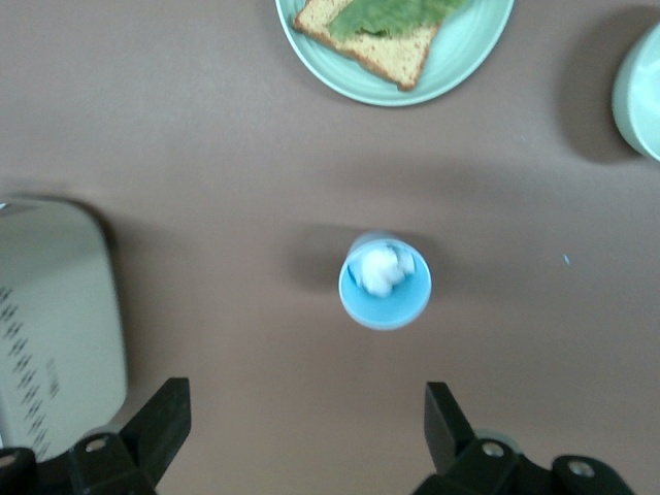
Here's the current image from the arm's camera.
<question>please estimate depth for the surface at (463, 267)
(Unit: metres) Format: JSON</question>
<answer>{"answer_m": 0.416}</answer>
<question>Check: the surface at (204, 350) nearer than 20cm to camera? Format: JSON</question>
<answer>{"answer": false}</answer>
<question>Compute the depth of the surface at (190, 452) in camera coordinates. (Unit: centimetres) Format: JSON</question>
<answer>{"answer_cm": 48.7}</answer>
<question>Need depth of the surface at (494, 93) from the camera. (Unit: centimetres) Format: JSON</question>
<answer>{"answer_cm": 36.8}</answer>
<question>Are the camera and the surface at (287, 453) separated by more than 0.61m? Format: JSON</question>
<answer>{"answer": false}</answer>
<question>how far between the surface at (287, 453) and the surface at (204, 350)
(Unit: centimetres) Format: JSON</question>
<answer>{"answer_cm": 16.6}</answer>
